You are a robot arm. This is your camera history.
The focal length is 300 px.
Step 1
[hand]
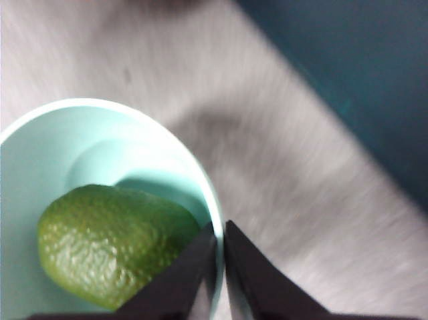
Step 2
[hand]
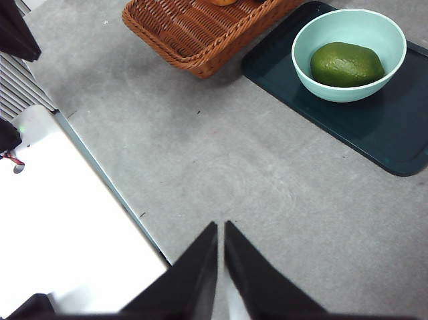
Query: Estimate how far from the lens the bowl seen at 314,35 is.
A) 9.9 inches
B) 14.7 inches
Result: B) 14.7 inches
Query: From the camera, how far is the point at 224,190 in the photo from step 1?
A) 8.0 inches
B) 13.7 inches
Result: A) 8.0 inches
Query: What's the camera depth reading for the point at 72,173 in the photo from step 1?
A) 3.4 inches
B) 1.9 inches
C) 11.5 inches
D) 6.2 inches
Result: D) 6.2 inches
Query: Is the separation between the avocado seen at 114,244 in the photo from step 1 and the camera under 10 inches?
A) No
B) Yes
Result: B) Yes
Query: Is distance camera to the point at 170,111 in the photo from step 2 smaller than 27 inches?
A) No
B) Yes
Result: B) Yes
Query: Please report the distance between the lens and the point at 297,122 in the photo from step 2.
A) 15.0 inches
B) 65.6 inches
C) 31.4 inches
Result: A) 15.0 inches
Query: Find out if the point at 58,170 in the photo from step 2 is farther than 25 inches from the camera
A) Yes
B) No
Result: B) No
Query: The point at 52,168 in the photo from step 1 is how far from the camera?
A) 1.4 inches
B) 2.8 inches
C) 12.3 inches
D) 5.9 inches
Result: D) 5.9 inches
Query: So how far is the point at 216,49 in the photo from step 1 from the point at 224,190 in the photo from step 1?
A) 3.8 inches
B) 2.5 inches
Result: A) 3.8 inches
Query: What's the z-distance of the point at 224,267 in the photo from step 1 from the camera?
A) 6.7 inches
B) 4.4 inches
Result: B) 4.4 inches
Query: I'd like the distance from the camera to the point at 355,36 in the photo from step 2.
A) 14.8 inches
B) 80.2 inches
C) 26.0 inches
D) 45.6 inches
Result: A) 14.8 inches
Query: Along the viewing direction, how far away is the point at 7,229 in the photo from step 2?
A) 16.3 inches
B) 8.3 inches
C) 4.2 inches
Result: A) 16.3 inches
